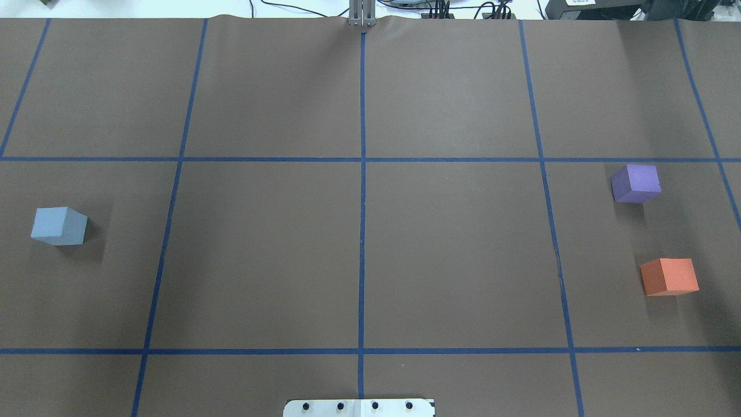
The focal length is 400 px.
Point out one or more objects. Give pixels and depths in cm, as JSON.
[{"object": "white metal base plate", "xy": [362, 408], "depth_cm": 70.5}, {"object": "black background equipment", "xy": [653, 10], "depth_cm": 114.7}, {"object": "blue tape line", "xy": [724, 178], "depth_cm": 89.6}, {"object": "purple foam block", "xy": [633, 183], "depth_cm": 82.1}]
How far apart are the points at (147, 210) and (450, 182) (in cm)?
65.3
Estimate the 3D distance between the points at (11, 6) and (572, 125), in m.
1.582
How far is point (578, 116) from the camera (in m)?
0.941
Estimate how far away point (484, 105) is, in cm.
95.4
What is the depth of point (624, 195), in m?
0.841
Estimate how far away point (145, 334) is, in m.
0.763
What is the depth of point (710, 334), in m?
0.783
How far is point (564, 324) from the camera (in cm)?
78.2
